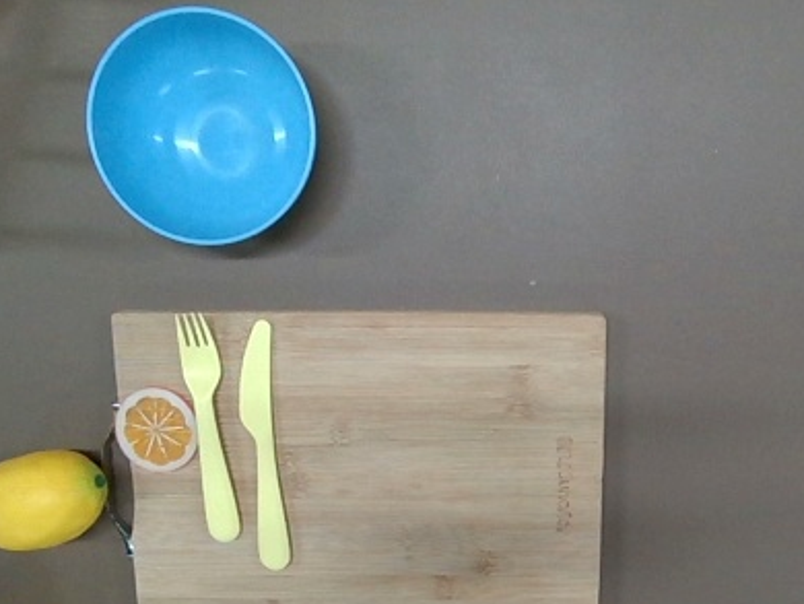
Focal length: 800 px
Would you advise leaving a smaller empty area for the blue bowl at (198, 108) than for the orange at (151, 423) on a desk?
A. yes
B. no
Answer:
B. no
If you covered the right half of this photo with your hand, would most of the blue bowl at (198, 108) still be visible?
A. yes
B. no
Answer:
A. yes
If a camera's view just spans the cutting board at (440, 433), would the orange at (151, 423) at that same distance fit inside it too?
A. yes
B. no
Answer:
A. yes
